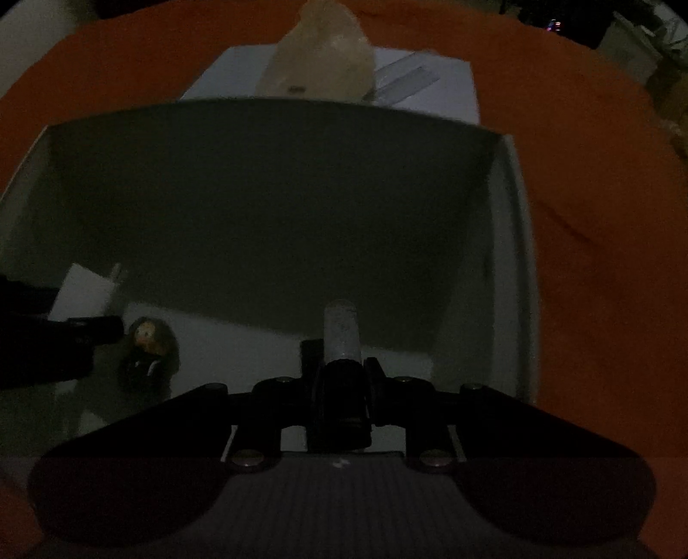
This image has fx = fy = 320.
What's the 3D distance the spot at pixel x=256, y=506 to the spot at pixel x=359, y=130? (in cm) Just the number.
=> 17.6
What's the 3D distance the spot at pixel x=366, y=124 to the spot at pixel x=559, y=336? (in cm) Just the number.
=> 21.4
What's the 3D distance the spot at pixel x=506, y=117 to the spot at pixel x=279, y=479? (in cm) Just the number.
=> 41.5
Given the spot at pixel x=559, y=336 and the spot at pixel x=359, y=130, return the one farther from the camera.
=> spot at pixel x=559, y=336
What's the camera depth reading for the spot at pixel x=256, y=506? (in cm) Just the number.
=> 4.4
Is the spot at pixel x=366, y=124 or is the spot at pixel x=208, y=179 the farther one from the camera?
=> spot at pixel x=208, y=179
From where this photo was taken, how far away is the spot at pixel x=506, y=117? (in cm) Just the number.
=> 31.1
